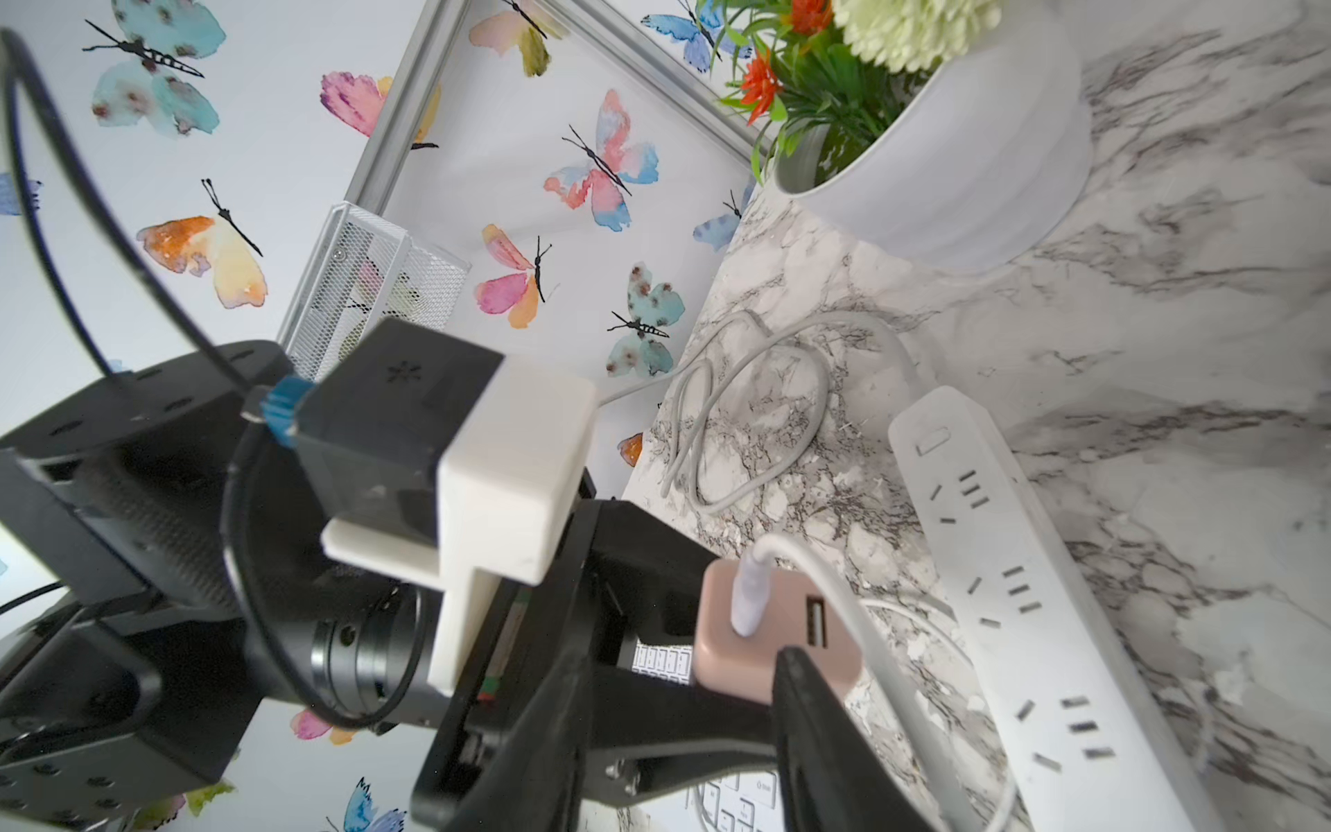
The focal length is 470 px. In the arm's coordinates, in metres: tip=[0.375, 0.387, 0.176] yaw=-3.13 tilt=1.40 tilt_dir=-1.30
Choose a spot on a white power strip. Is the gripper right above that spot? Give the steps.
White power strip: at (1097, 760)
Where the gripper would land: (1039, 775)
Error right in the image: about 0.017 m
Error up in the image: about 0.001 m
Image right, in the arm's axes = (cos(yaw), sin(yaw)) = (cos(-3.13), sin(-3.13)) = (-1.000, -0.012)
Image up, in the arm's axes = (-sin(yaw), cos(yaw)) = (0.012, -1.000)
Move = error right * image right + error up * image up = 0.017 * (-1.000, -0.012) + 0.001 * (0.012, -1.000) = (-0.017, -0.001) m
Target = tip + move = (0.375, 0.387) + (-0.017, -0.001) = (0.358, 0.386) m
Length of the move = sqrt((-0.017)^2 + (-0.001)^2) = 0.017 m
Lined up (within 0.02 m)? 0.017 < 0.02, so yes
